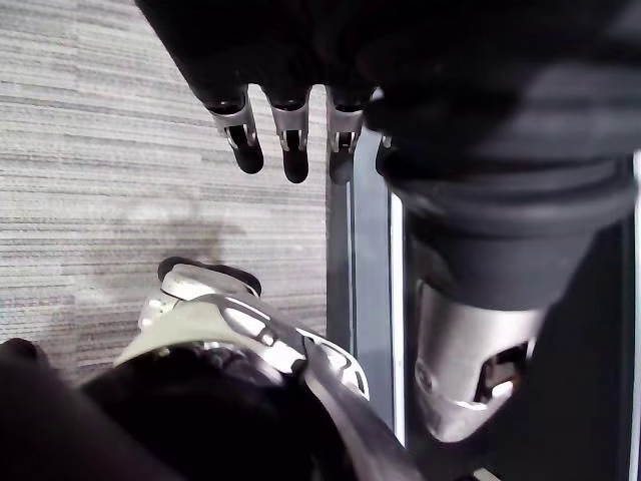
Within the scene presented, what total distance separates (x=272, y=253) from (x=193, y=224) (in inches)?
6.18

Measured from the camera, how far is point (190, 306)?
0.637ft

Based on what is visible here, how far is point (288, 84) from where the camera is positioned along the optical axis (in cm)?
9.2

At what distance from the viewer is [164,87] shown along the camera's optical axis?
55.5 cm

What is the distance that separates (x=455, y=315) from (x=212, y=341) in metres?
0.125

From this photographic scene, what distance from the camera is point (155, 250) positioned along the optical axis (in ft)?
1.785

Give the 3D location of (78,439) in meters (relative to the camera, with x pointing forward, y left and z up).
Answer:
(0.070, 0.058, -0.044)

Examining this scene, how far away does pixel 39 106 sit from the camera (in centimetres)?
48.4

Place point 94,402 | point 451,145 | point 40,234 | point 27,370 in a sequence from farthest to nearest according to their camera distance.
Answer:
point 40,234 → point 94,402 → point 27,370 → point 451,145

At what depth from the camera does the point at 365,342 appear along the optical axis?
54.1 centimetres

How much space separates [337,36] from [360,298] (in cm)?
49.7

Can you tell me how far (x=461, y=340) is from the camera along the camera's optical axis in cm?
8.4

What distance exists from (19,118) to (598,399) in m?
0.996

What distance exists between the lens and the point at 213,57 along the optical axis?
0.264 feet

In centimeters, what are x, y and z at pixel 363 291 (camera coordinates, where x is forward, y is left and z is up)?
(54.3, -6.1, -7.5)

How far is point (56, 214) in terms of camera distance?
1.613 feet

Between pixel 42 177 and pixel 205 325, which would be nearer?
pixel 205 325

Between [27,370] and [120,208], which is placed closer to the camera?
[27,370]

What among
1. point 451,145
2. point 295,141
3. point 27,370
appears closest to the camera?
point 451,145

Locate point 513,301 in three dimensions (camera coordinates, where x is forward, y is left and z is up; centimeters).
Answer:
(7.3, -4.4, -1.3)

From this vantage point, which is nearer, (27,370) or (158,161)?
(27,370)

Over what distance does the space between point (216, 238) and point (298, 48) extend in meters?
0.550

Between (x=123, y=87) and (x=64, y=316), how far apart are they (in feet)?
1.310
